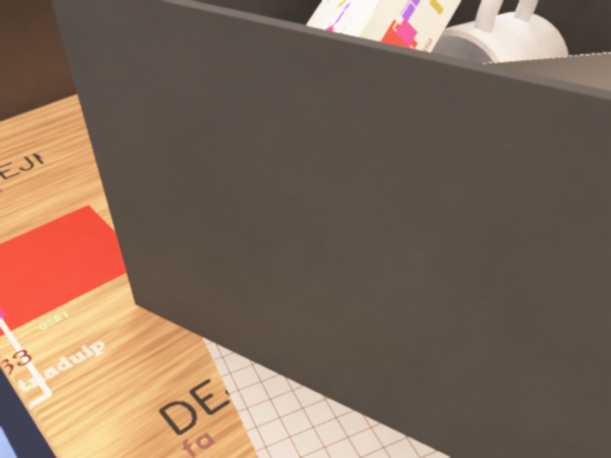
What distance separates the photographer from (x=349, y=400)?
39.4 cm

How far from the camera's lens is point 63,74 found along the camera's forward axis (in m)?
0.694

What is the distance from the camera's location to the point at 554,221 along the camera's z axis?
25.6 centimetres

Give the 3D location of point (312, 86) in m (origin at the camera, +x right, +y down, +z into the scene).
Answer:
(0.003, -0.057, 0.282)

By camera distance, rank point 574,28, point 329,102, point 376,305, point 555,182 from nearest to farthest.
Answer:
point 555,182, point 329,102, point 376,305, point 574,28

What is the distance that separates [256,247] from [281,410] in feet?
0.333

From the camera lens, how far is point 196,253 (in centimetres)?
39.6

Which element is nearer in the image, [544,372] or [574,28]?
[544,372]

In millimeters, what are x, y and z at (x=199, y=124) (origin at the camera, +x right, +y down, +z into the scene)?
(-50, -49, 333)

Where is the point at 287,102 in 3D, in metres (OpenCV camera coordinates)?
(-0.007, -0.053, 0.294)

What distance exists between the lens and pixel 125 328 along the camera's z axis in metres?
0.457

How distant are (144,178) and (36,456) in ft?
2.217

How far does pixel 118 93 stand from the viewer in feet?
1.159

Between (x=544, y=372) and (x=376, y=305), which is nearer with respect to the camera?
(x=544, y=372)

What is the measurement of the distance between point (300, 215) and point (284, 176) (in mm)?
21

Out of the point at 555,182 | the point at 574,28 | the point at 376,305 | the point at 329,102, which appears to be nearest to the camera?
the point at 555,182

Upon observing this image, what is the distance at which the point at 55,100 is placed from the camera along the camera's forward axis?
0.701 m

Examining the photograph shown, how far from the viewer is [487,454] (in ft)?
1.161

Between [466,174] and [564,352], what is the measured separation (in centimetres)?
8.7

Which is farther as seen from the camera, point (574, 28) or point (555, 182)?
point (574, 28)

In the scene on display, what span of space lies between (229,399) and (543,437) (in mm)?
175

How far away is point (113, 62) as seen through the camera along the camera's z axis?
342 millimetres

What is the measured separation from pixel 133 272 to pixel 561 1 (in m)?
0.329
